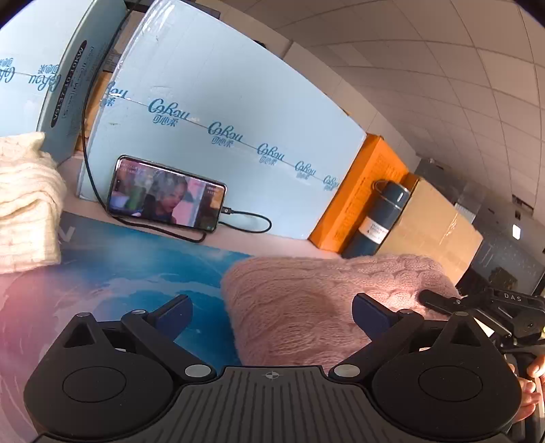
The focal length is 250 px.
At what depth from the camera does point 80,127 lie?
330mm

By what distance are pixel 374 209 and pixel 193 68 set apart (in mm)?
480

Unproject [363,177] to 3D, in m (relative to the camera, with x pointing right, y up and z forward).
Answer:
(0.198, 0.126, 0.530)

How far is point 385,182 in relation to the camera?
0.56 metres

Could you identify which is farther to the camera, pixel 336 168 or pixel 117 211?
pixel 336 168

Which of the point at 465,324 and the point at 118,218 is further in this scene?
the point at 118,218

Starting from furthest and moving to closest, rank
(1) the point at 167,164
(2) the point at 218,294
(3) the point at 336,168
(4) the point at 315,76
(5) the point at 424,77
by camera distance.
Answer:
(4) the point at 315,76
(5) the point at 424,77
(3) the point at 336,168
(1) the point at 167,164
(2) the point at 218,294

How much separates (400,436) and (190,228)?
1.133ft

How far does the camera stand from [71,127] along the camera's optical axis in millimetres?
284

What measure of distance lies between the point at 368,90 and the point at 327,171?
4208mm

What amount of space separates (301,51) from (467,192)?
456.9cm

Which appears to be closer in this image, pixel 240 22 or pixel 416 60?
pixel 416 60

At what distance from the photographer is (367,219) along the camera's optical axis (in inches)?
22.69

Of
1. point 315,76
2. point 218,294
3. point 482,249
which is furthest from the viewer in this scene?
point 482,249

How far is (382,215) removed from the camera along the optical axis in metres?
0.55

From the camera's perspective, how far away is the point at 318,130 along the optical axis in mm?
419

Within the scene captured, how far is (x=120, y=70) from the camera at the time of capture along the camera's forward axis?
8.04 inches

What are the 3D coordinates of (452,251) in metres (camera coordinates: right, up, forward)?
(0.574, -0.055, 0.671)

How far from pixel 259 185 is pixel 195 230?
0.13 metres

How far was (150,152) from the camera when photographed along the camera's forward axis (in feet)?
0.93

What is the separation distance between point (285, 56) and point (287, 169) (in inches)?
156.24

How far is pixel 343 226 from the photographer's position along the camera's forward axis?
58.6cm

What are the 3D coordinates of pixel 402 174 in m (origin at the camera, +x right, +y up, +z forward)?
(0.347, 0.160, 0.613)
